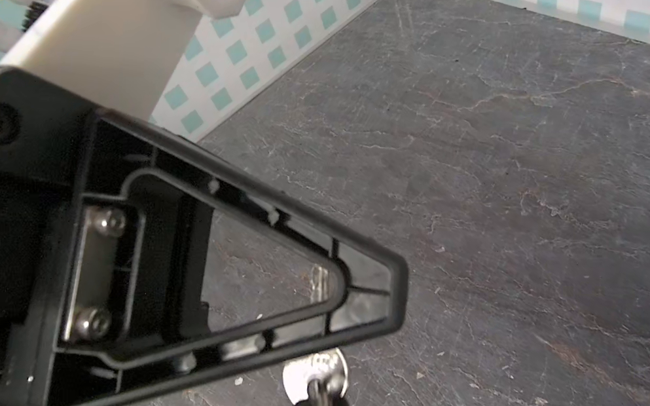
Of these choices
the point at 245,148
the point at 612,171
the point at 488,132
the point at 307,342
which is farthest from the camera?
the point at 245,148

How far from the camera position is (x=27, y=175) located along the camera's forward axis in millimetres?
89

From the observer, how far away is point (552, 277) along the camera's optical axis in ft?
1.238

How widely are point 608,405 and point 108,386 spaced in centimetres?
34.2

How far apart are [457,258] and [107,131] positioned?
365 mm

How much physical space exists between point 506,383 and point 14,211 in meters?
0.348

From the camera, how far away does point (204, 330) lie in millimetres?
127

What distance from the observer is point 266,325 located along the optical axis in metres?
0.098

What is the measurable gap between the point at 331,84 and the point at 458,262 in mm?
332

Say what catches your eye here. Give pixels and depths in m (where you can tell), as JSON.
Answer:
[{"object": "key", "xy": [315, 378]}, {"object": "tabletop", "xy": [588, 212], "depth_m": 0.400}]

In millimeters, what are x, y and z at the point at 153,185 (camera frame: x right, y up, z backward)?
(-42, 4, -107)

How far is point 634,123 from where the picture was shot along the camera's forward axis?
1.424 ft

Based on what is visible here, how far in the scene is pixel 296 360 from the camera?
0.323 feet

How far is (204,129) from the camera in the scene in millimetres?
743

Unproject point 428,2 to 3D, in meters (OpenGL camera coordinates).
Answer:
(0.161, 0.294, -0.674)

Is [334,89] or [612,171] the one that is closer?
[612,171]

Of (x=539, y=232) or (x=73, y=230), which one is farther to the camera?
(x=539, y=232)

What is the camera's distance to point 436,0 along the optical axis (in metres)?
0.669
